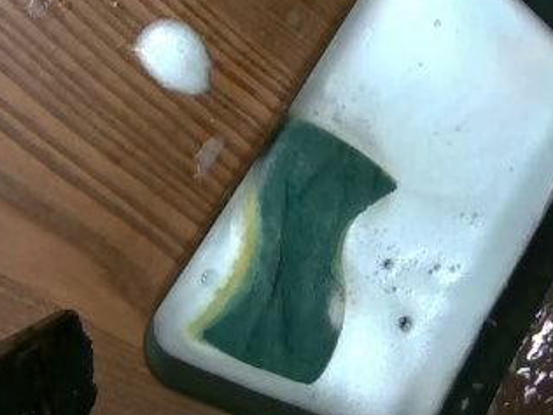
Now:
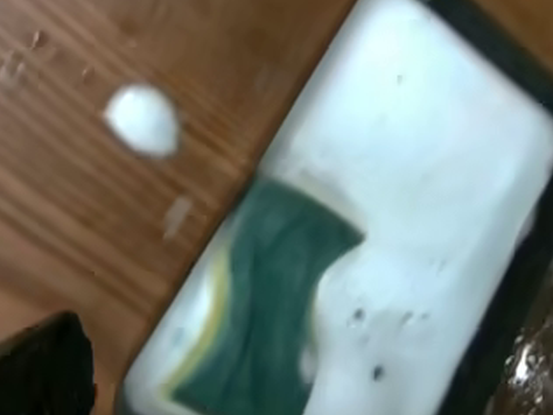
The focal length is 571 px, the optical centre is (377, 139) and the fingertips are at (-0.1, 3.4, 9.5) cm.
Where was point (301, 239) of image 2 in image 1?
[332, 184]
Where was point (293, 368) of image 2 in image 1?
[321, 314]
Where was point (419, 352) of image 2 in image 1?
[446, 305]
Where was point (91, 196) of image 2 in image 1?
[121, 133]
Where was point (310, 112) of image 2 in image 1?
[344, 55]
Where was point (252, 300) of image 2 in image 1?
[282, 243]
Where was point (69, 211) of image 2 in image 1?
[98, 146]
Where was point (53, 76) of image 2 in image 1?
[82, 7]
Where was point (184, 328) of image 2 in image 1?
[213, 269]
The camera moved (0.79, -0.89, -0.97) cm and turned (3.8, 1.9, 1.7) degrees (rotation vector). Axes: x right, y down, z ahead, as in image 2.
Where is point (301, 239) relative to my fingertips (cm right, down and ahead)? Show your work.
Match in image 1: (332, 184)
Lens distortion: small
With the camera's turn undone = (332, 184) rotated by (-3.8, -1.9, -1.7) degrees = (314, 224)
Parallax in y = 224 - 239 = -15 px
Pixels from centre = 224 - 139 = 85 px
Depth = (focal length * move down - pixels from centre * move ahead) / parallax = (571 * (-0.89) - 85 * (-0.97)) / (-15) = (-508.19 - (-82.45)) / (-15) = -425.74 / (-15) = 28.4 cm
Right of the camera = (x - centre x) * depth / focal length = (301 - 377) * 28.4 / 571 = -3.8 cm
Down from the camera = (y - centre y) * depth / focal length = (239 - 139) * 28.4 / 571 = 5.0 cm
Offset = (right, down, depth) - fingertips = (-3.8, 5.0, 28.4) - (-0.1, 3.4, 9.5) = (-3.7, 1.6, 18.9) cm
Between the fingers? no
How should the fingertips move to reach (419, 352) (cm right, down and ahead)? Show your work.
Match in image 1: (446, 305)
Lens distortion: small
With the camera's turn undone = (446, 305) rotated by (-3.8, -1.9, -1.7) degrees = (434, 344)
Parallax in x = 434 - 419 = 15 px
Pixels from centre = 434 - 377 = 57 px
Depth = (focal length * move right - pixels from centre * move ahead) / parallax = (571 * 0.79 - 57 * (-0.97)) / 15 = (451.09 - (-55.29)) / 15 = 506.38 / 15 = 33.8 cm
Right of the camera = (x - centre x) * depth / focal length = (419 - 377) * 33.8 / 571 = 2.5 cm
Down from the camera = (y - centre y) * depth / focal length = (352 - 139) * 33.8 / 571 = 12.6 cm
Offset = (right, down, depth) - fingertips = (2.5, 12.6, 33.8) - (-0.1, 3.4, 9.5) = (2.6, 9.2, 24.3) cm
Between the fingers? no
